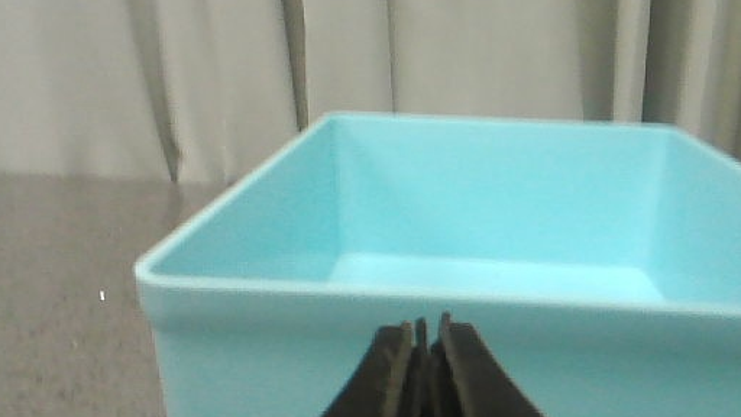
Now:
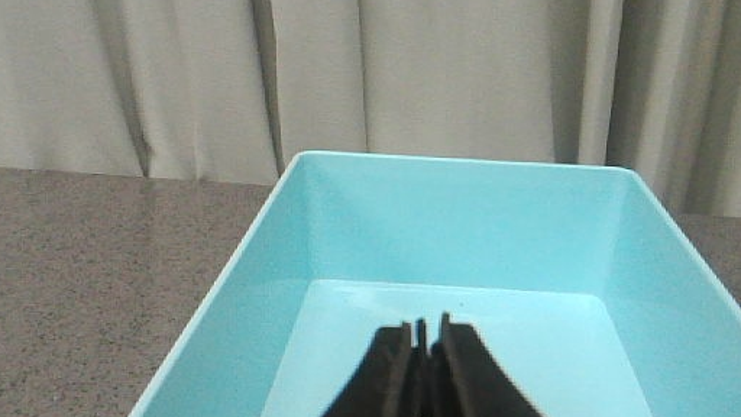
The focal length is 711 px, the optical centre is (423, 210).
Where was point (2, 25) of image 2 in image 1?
[37, 25]
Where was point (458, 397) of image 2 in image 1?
on the gripper
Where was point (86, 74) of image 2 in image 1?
[117, 73]
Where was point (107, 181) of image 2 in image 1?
[134, 183]
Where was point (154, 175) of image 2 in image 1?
[180, 178]
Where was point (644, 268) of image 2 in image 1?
[692, 216]
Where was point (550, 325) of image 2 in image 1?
[592, 291]
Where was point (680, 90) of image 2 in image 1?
[715, 76]
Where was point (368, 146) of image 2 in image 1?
hidden
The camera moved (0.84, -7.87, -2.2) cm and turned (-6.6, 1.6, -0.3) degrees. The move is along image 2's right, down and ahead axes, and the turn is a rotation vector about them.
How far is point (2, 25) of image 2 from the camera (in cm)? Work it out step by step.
Same point in image 1: (37, 25)
Lens distortion: small
Corrected for the turn = (37, 25) rotated by (6.6, -1.6, 0.3) degrees = (-3, -72)
Shift in y = -72 - 25 = -97 px
Pixels from centre = -72 - 210 = -282 px
Depth = (focal length * move down - pixels from centre * move ahead) / shift = (711 * (-7.87) - (-282) * (-2.2)) / (-97) = (-5595.57 - 620.4) / (-97) = -6215.97 / (-97) = 64.1 cm
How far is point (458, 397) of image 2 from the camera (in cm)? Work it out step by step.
Same point in image 1: it moves with the camera, so can't triangulate
Estimated depth: about 9.0 cm
